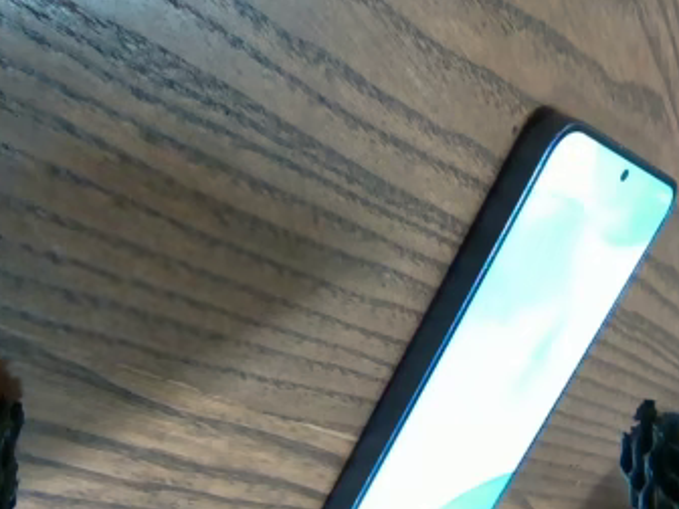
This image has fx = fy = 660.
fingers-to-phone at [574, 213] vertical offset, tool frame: Up by 0.3 cm.
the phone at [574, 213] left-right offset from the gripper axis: Right by 5.9 cm.
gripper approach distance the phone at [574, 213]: 6.7 cm.
